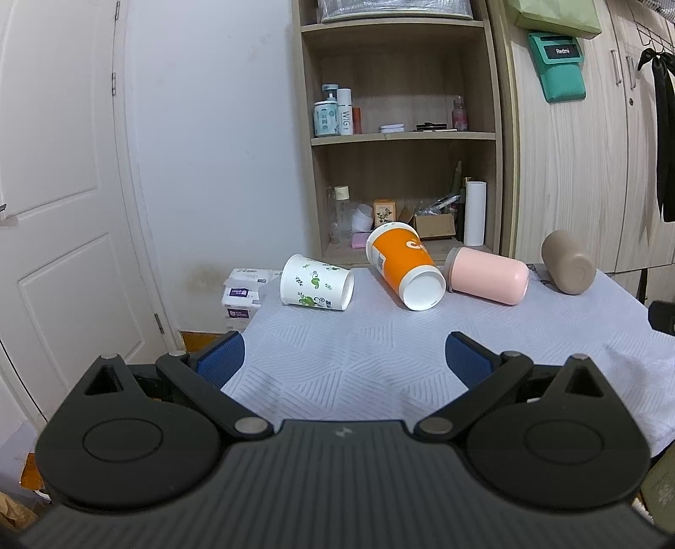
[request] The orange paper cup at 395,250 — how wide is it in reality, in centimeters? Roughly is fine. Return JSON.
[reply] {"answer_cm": 7}
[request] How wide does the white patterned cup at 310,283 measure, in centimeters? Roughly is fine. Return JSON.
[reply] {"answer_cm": 6}
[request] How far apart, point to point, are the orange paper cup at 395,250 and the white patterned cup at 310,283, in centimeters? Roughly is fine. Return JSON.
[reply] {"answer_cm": 12}
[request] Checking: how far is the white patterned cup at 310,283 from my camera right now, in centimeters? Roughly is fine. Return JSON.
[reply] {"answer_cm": 39}
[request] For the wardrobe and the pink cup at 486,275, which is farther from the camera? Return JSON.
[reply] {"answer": "wardrobe"}
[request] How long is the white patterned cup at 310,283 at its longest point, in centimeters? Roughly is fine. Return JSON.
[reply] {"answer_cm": 10}
